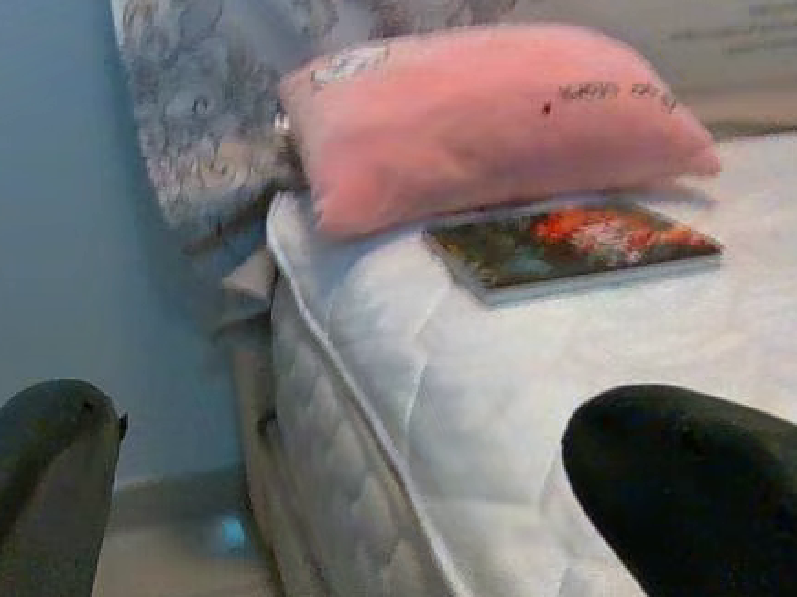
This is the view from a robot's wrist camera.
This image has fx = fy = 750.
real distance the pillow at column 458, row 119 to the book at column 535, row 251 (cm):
15.2
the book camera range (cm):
60.8
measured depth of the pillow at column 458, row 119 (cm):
67.5
